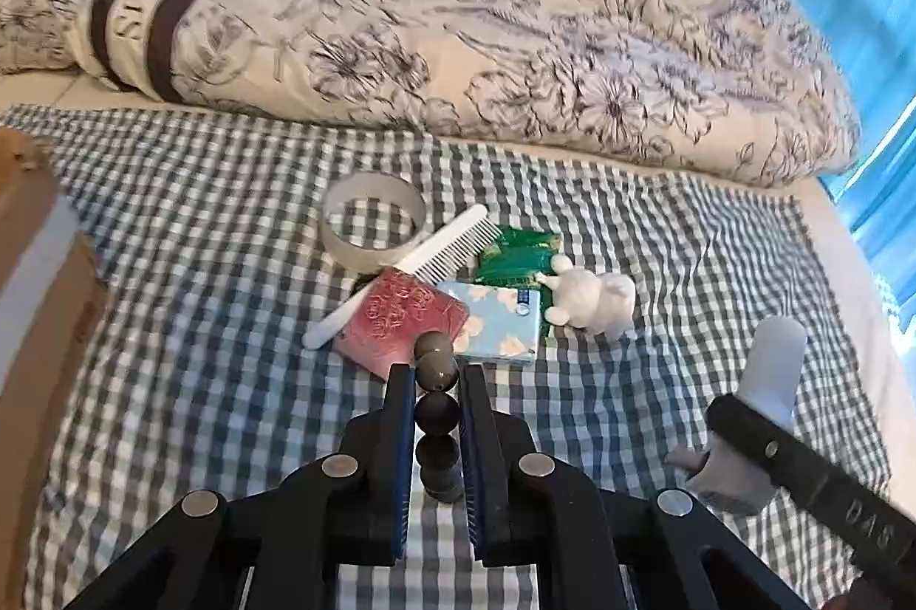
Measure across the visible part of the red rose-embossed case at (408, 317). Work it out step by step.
True span ≈ 6.9 cm
Endpoints: (372, 372), (430, 286)
Span in pixels = √((430 − 372)² + (372 − 286)²) = 104 px
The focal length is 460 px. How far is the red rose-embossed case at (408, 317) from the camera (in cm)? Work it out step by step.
Depth = focal length × true span ÷ span in pixels = 460 × 6.9 ÷ 104 = 30.5 cm
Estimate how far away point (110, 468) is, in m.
0.207
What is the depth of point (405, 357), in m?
0.283
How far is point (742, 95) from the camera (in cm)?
45.5
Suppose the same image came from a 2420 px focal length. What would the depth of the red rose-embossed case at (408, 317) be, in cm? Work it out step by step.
Depth = focal length × true span ÷ span in pixels = 2420 × 6.9 ÷ 104 = 160.6 cm
